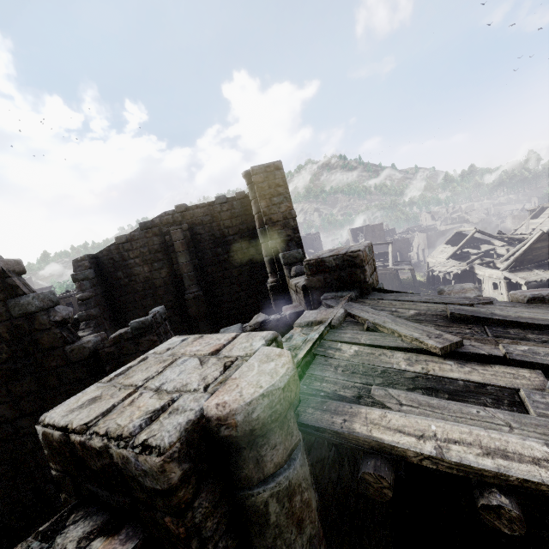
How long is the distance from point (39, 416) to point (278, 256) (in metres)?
8.65

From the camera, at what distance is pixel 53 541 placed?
57.2 inches

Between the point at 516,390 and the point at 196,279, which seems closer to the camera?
the point at 516,390

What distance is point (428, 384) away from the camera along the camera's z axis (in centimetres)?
279

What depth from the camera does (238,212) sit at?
52.3 feet

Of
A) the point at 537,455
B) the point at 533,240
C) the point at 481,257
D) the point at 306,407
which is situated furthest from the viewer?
the point at 481,257

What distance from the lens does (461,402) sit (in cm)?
247

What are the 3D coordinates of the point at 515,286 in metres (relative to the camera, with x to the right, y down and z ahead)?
(25.77, 1.33, 29.30)

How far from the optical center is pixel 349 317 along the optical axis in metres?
4.59

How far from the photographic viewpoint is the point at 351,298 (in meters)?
5.39

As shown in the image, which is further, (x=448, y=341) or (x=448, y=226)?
(x=448, y=226)

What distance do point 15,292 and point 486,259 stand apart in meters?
40.6

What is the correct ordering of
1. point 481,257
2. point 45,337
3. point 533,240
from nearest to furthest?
1. point 45,337
2. point 533,240
3. point 481,257

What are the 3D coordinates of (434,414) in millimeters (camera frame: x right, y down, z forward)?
(1382, 1211, 2371)

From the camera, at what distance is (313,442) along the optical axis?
127 inches

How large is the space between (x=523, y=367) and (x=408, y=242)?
64893mm

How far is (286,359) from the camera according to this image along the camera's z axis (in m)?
1.83

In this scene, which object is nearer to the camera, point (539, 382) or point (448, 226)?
point (539, 382)

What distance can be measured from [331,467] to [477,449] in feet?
7.27

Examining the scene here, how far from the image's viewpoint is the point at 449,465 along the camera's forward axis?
74.0 inches

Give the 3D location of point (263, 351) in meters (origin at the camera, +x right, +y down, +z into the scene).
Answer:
(-0.08, 0.57, 2.04)

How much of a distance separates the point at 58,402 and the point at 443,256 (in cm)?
4226

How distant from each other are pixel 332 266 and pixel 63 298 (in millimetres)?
41643
